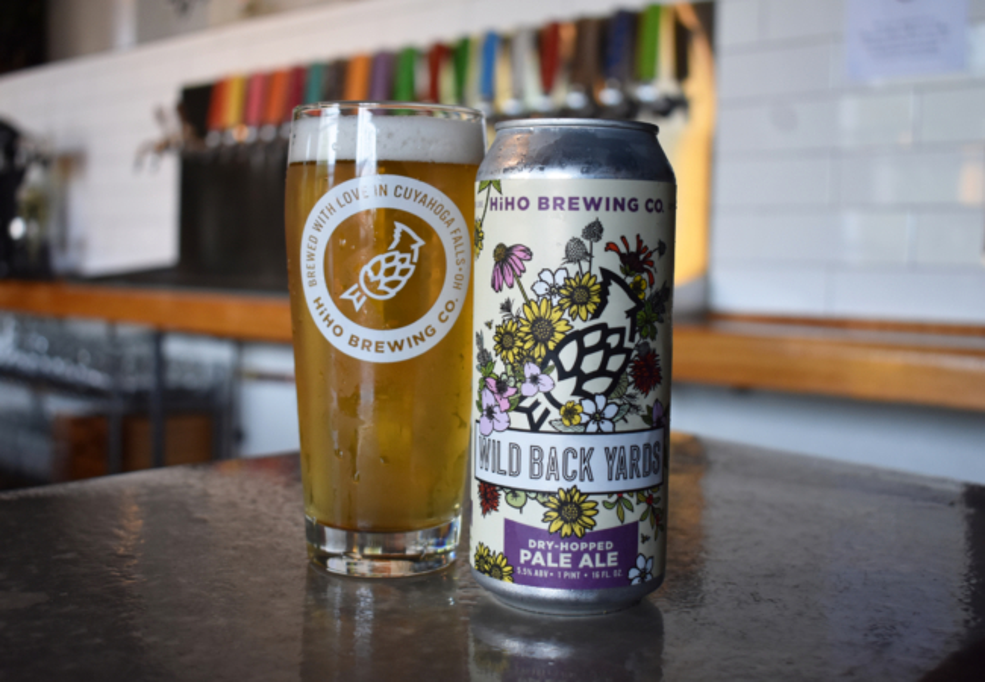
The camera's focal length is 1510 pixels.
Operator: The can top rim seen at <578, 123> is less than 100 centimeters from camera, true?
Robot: yes
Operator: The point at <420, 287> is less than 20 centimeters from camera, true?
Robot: no
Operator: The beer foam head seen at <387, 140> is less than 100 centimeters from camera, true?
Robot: yes
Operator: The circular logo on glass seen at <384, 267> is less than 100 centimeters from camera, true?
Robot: yes
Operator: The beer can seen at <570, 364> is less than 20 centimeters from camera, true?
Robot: no
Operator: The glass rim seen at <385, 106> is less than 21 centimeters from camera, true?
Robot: no
